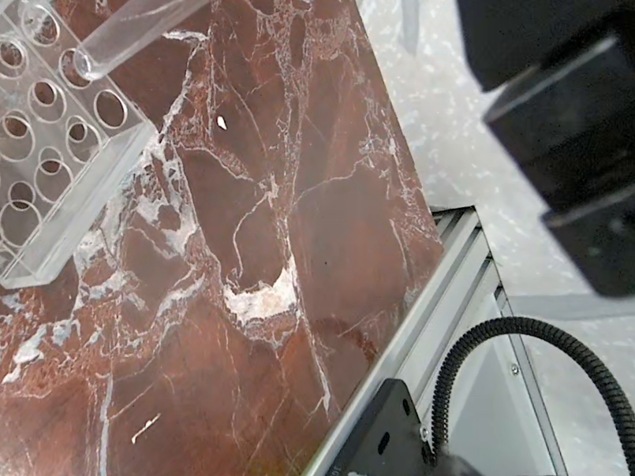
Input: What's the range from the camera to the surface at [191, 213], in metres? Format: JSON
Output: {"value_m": 0.261}
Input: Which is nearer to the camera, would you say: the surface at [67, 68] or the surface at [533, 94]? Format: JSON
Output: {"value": "surface at [533, 94]"}
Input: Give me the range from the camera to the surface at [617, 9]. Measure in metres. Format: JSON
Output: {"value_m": 0.087}
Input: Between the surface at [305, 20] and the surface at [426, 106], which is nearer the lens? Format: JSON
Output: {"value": "surface at [305, 20]"}
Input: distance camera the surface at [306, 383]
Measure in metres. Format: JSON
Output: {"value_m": 0.321}
